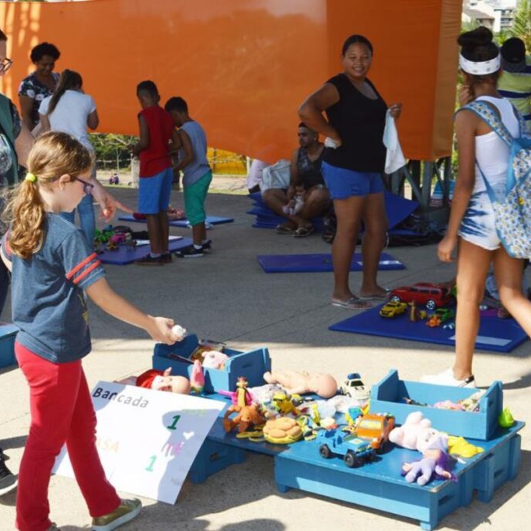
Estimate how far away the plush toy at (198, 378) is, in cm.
481.6
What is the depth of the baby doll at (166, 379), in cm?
471.5
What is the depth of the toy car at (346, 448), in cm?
399.2
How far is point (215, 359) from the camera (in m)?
5.012
